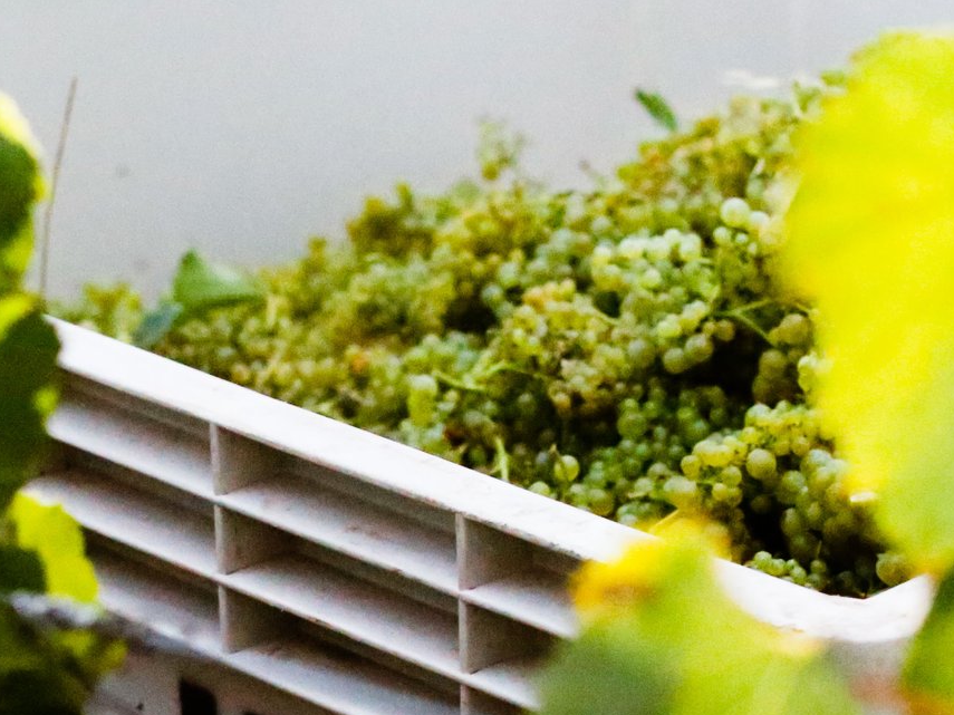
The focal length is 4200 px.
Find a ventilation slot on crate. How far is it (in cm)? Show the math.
Location: (336, 512)
Edges: (213, 462), (453, 562)
Size in the image = √((453 - 213)² + (562 - 462)²) = 260 px
Physical size ≈ 14.7 cm
Distance = focal length × physical size / size in the image = 4200 × 14.7 / 260 = 237.5 cm
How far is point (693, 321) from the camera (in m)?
2.839
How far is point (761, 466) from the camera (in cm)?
262.5
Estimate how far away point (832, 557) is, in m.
2.633
